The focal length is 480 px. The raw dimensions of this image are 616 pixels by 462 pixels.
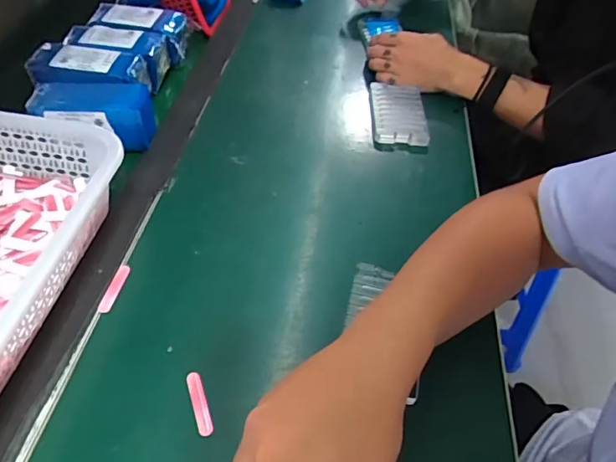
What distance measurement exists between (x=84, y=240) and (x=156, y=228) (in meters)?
0.067

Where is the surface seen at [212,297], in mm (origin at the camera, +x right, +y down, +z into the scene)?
(-88, 61, 443)

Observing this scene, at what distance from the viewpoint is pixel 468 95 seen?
67.5 cm

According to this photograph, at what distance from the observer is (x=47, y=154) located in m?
0.488

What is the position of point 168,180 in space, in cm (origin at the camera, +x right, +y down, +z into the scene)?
(-15.5, -5.6, 53.9)

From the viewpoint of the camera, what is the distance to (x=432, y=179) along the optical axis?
1.881 feet

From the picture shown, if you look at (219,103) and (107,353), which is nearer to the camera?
(107,353)

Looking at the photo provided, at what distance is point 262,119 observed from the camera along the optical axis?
2.049ft

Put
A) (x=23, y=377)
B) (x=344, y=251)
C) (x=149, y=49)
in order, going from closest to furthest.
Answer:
(x=23, y=377), (x=344, y=251), (x=149, y=49)

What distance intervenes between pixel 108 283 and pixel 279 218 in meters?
0.179

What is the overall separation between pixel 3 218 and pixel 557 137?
658 mm

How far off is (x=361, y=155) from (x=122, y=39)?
0.353 metres

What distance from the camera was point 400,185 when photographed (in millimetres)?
564

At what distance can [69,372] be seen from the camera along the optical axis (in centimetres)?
38.1

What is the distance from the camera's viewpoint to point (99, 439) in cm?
35.1

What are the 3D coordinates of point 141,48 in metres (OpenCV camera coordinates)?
(-0.220, -0.240, 0.639)

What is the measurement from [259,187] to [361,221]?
120 millimetres

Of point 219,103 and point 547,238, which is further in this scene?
point 219,103

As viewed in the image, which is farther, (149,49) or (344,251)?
(149,49)

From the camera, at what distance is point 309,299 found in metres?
0.446

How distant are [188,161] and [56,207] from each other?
160 millimetres

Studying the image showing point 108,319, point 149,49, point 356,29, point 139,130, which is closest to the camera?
point 108,319

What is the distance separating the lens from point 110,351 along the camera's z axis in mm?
396
